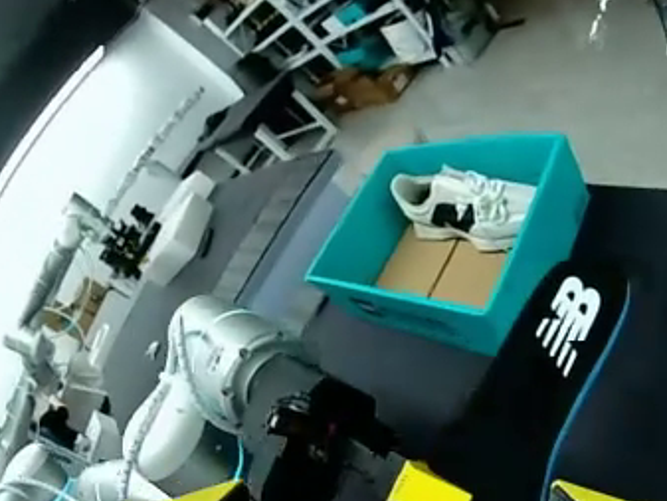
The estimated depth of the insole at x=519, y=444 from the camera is 17.3cm.
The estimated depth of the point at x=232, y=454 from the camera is 35.4cm.
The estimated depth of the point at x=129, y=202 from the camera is 370.4cm.
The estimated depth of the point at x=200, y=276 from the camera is 160.6cm.
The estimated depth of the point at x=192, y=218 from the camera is 194.8cm.
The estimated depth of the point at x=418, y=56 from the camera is 328.0cm.
